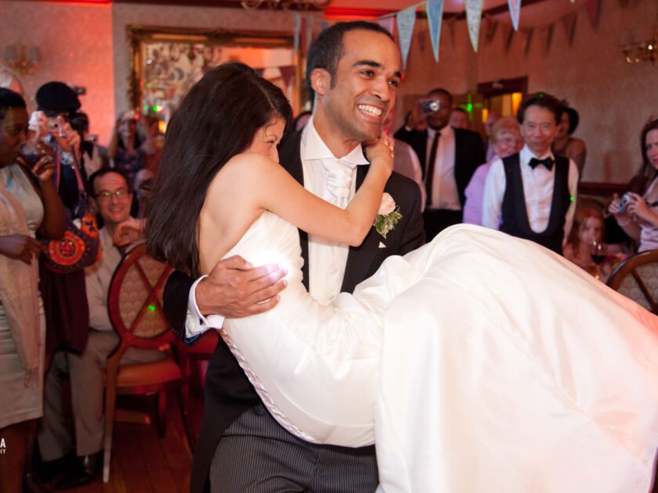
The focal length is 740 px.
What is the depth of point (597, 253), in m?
4.426
